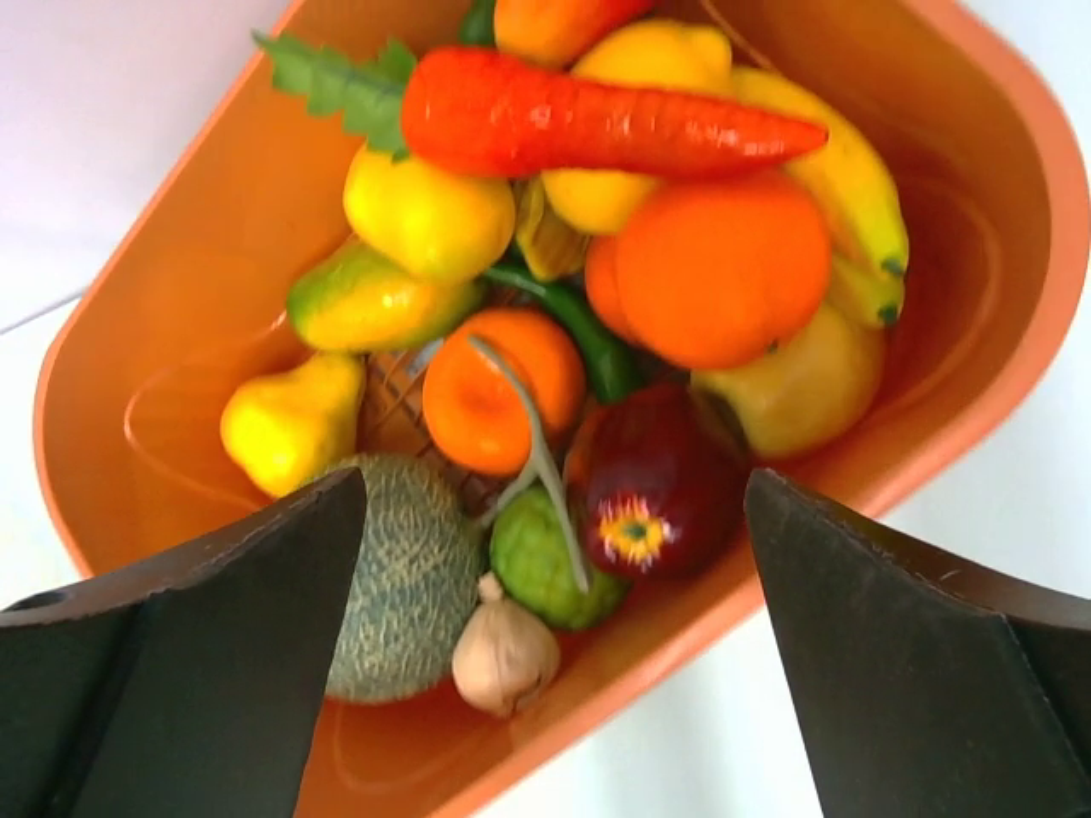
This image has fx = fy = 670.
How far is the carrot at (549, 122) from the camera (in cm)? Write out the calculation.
Actual size ≈ 12.2 cm
Endpoints: (405, 102), (795, 158)
Apparent size = √((795 − 405)² + (158 − 102)²) = 394 px
Depth = focal length × actual size / apparent size = 670 × 12.2 / 394 = 20.7 cm
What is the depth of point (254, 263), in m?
0.343
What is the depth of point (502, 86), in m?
0.201
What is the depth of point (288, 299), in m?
0.355
